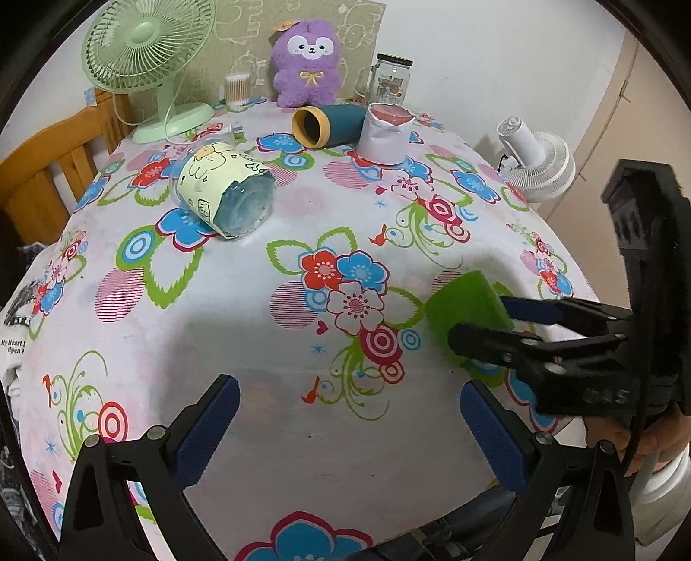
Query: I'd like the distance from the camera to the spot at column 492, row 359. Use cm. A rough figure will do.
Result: Maybe 12 cm.
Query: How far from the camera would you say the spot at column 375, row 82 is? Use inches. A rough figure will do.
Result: The depth is 15 in.
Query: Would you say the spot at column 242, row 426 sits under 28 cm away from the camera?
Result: yes
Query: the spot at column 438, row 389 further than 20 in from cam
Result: no
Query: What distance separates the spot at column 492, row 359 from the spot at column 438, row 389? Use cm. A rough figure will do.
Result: It's about 6 cm.
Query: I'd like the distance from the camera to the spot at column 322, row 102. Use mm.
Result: 416 mm from the camera.
